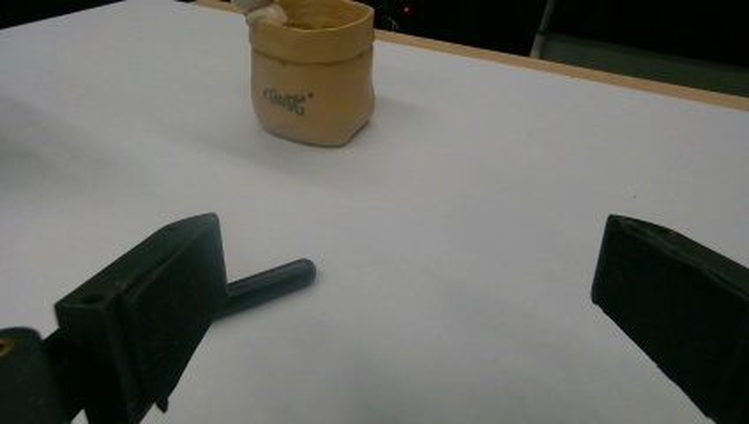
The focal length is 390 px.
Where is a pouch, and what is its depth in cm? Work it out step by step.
Pixel: (311, 75)
Endpoints: (251, 73), (370, 73)
Apparent size = 370 - 251 = 119 px
Real size ≈ 7.5 cm
Distance = focal length × real size / apparent size = 390 × 7.5 / 119 = 24.6 cm
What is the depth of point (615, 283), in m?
0.085
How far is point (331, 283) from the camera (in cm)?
17.4
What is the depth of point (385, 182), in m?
0.231
